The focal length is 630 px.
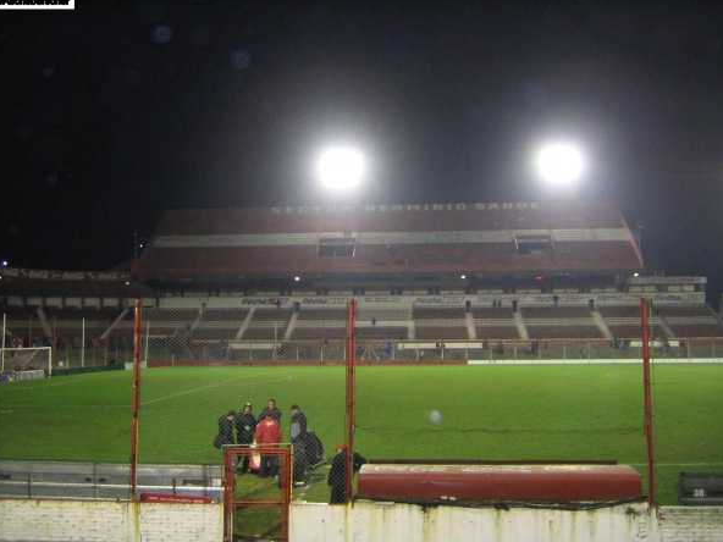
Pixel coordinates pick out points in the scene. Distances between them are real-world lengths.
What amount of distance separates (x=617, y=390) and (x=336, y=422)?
11750 mm

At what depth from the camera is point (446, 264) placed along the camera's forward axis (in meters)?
53.6

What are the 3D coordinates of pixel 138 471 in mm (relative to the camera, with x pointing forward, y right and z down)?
(8327, -2940, 2650)

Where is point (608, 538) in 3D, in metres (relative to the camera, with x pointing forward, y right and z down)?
(6.68, 2.61, 2.83)

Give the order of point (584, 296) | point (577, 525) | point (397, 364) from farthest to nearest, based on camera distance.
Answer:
point (584, 296) → point (397, 364) → point (577, 525)

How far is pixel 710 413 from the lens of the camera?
16525 millimetres

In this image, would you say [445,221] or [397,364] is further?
[445,221]

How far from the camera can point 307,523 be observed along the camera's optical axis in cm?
682

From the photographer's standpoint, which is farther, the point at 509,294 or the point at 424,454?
the point at 509,294

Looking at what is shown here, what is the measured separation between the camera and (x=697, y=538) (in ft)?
21.6

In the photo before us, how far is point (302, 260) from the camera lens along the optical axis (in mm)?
55020

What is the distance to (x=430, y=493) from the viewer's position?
6967 millimetres

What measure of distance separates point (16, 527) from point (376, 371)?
26847mm

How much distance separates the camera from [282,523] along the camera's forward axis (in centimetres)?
696

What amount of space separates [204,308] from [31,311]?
1296 centimetres

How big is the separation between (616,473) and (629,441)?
6391mm

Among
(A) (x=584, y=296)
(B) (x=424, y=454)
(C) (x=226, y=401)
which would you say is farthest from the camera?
(A) (x=584, y=296)

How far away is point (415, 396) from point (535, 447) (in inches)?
381

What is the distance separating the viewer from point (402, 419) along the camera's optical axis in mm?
16447

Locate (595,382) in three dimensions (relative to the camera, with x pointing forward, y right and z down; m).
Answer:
(25.28, 9.35, 4.47)

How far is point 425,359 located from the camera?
38487mm

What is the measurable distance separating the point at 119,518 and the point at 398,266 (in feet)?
154

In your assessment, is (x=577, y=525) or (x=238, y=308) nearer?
(x=577, y=525)
